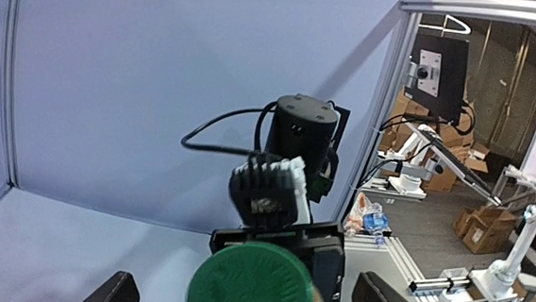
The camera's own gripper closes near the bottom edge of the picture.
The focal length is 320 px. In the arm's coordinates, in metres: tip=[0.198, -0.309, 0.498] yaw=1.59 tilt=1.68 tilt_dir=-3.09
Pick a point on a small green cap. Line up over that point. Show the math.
Small green cap: at (251, 291)
Where the gripper would land: (245, 292)
Error right in the picture ≈ 0.001 m
Error up in the picture ≈ -0.003 m
Picture right, in the arm's axes = (cos(yaw), sin(yaw)) = (cos(1.59), sin(1.59)) = (-0.019, 1.000)
Picture up, in the arm's axes = (-sin(yaw), cos(yaw)) = (-1.000, -0.019)
Move = error right × picture right + error up × picture up = 0.001 × (-0.019, 1.000) + (-0.003) × (-1.000, -0.019) = (0.003, 0.001) m
Target = tip + move = (0.198, -0.309) + (0.003, 0.001) = (0.201, -0.308) m
Length of the move = √(0.003² + 0.001²) = 0.003 m
Lined up to begin with (within 0.02 m)? 0.003 < 0.02, so yes
